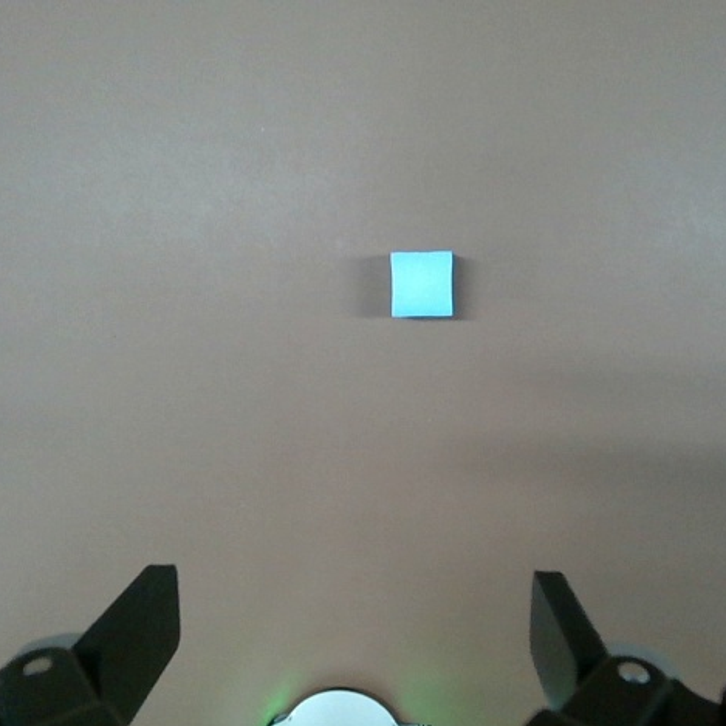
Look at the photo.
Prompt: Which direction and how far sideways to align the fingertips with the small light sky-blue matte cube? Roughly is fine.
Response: right: 4 cm

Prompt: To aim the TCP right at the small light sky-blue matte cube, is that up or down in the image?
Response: up

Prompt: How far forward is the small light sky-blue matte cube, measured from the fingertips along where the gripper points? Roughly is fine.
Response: about 42 cm

